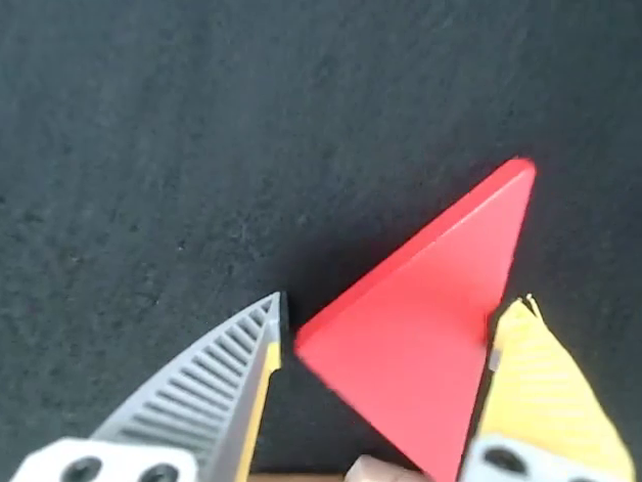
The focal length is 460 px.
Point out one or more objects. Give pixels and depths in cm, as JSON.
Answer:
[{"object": "red triangle", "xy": [424, 354], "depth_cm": 12.2}]

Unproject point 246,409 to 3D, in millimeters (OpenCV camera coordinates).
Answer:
(-15, 34, 93)

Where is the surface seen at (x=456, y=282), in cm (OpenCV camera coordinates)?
(3.3, 1.0, 11.4)

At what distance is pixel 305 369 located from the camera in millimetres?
130

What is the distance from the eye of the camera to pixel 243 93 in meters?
0.101

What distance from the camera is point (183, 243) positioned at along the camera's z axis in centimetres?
11.4

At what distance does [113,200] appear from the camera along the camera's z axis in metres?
0.109

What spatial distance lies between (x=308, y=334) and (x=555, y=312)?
6.7cm

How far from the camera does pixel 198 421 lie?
8.4cm

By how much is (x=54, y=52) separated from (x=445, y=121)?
85mm

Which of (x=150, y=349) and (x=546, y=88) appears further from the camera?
(x=150, y=349)

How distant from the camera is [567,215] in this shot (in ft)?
0.380

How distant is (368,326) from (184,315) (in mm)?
48

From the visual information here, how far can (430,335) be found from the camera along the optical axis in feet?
0.391

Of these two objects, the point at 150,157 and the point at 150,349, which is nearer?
the point at 150,157

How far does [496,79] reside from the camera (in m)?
0.103

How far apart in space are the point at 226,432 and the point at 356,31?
82 mm
